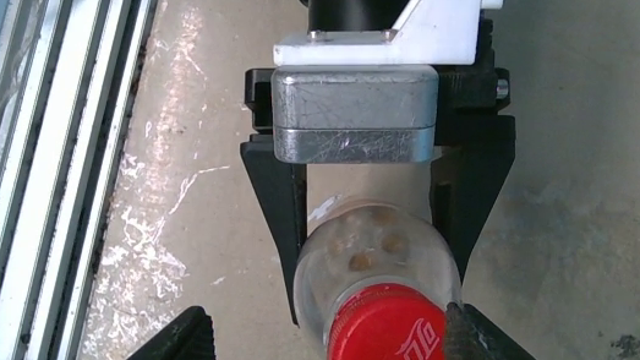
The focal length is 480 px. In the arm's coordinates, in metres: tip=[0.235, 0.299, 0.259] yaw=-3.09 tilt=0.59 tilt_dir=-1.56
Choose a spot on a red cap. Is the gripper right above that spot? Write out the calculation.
Red cap: at (386, 355)
Going straight down, the gripper lands at: (328, 322)
Error right in the image ≈ 0.013 m
Error up in the image ≈ -0.007 m
Image right, in the arm's axes = (cos(yaw), sin(yaw)) = (cos(-3.09), sin(-3.09)) = (-0.999, -0.052)
Image up, in the arm's axes = (-sin(yaw), cos(yaw)) = (0.052, -0.999)
Move = error right × image right + error up × image up = 0.013 × (-0.999, -0.052) + (-0.007) × (0.052, -0.999) = (-0.013, 0.006) m
New position = tip + move = (0.235, 0.299) + (-0.013, 0.006) = (0.222, 0.305) m
Distance to move = √((-0.013)² + 0.006²) = 0.014 m
Lined up (within 0.02 m)? 0.014 < 0.02, so yes
